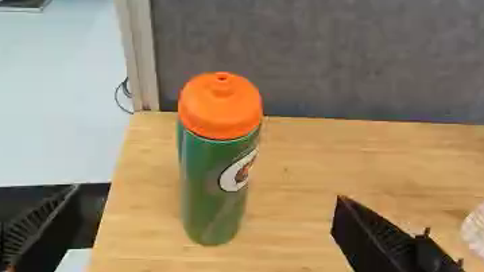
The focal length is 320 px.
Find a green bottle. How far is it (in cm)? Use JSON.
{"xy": [219, 104], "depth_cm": 25.1}
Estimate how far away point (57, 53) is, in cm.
201.1
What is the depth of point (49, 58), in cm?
196.7
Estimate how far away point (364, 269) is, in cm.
14.6
